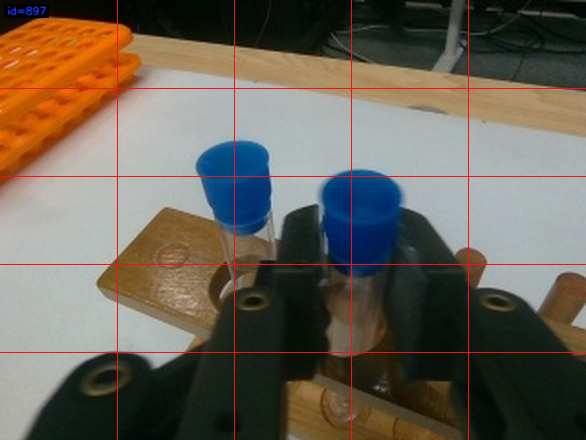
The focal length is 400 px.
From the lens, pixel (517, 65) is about 1462 millimetres away.
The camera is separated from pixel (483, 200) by 235 millimetres.
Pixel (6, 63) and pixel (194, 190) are 219 millimetres apart.
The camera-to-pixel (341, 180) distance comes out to 72 millimetres.
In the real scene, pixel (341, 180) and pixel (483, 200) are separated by 194 millimetres, point to point.
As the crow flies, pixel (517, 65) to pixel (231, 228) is 1722 millimetres.
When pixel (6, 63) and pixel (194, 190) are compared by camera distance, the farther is pixel (6, 63).
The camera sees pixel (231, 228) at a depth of 97 millimetres.
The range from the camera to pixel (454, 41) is 1459 millimetres.
